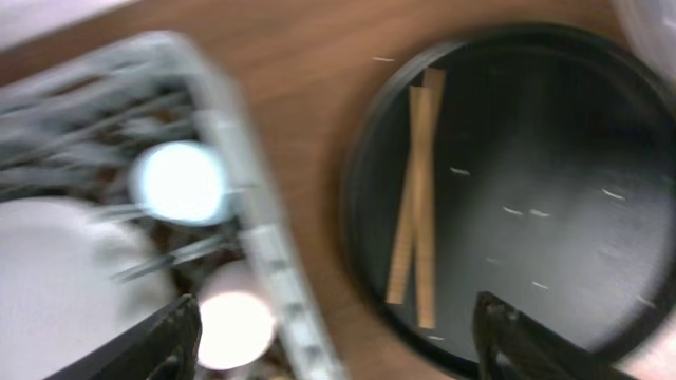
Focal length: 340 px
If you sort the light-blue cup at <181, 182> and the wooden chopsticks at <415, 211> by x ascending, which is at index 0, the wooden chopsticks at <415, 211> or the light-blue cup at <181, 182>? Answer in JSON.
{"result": "the light-blue cup"}

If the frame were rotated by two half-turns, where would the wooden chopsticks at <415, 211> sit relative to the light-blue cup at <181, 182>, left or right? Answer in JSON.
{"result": "right"}

